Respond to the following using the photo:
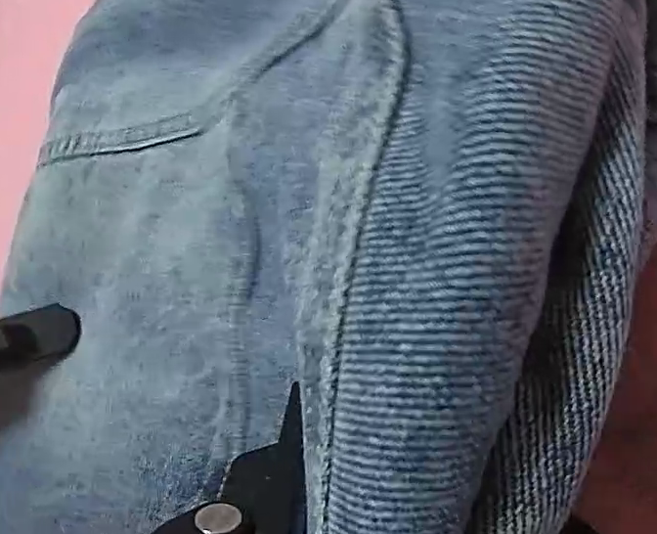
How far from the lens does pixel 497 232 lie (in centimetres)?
7.2

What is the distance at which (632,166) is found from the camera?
80 mm

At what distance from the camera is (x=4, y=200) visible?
1.591ft

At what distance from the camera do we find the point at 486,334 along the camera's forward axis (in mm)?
72

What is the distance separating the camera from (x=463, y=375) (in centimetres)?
7.2

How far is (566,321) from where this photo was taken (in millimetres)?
80

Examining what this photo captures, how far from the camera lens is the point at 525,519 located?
0.247 feet

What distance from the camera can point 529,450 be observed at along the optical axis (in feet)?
0.257
